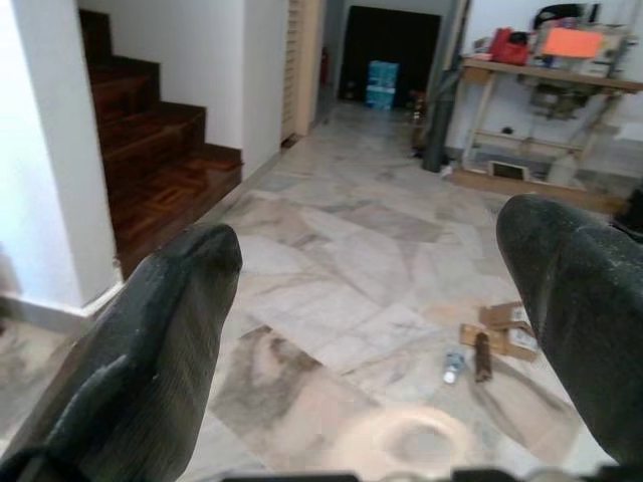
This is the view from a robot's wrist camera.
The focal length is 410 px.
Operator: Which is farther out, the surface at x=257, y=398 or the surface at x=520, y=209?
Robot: the surface at x=257, y=398
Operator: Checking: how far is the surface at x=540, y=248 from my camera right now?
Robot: about 3 in
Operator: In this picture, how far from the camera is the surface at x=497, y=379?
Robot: about 46 in
